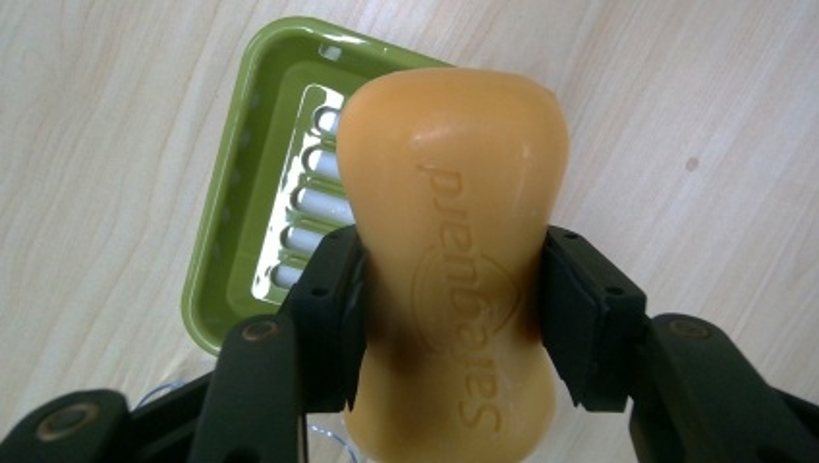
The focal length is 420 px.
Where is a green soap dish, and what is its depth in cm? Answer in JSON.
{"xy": [277, 205], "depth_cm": 17.5}
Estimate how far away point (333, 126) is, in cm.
17.6
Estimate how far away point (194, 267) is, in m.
0.151
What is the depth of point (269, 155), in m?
0.168
